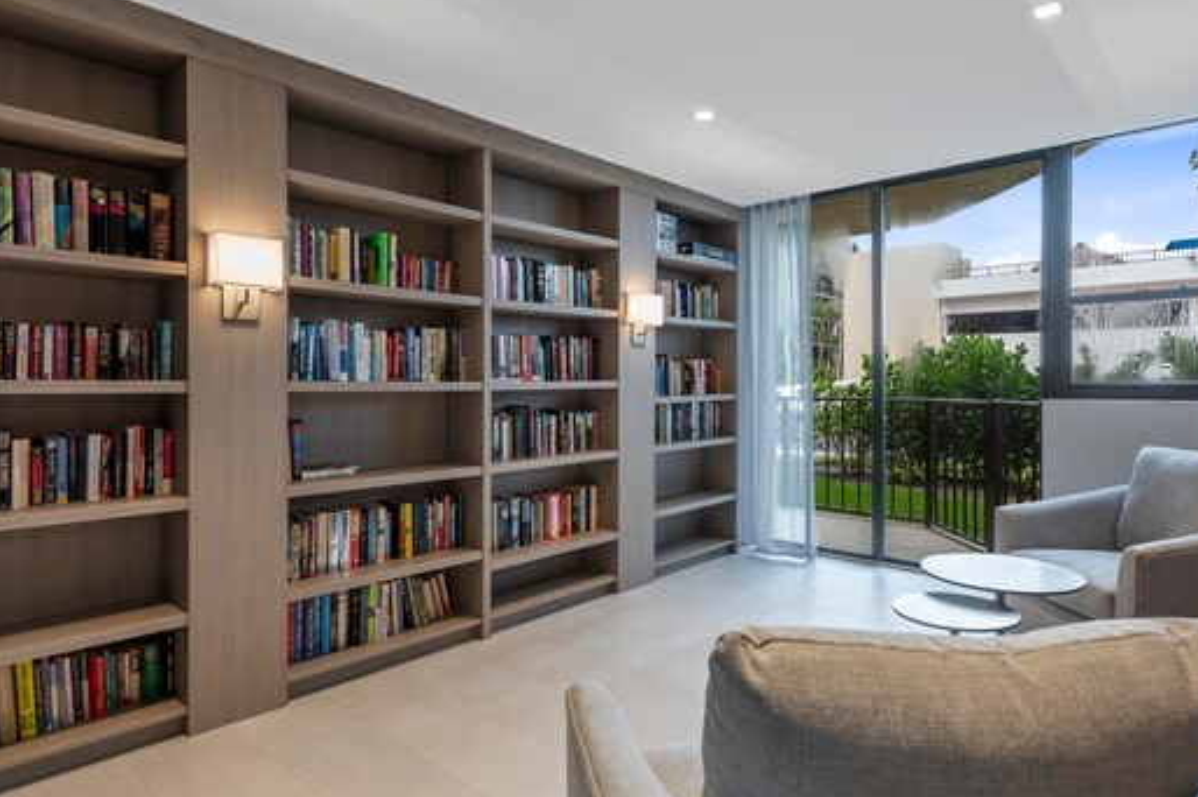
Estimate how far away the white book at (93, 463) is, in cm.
256.1
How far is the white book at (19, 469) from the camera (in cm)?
241.0
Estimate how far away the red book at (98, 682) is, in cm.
257.0
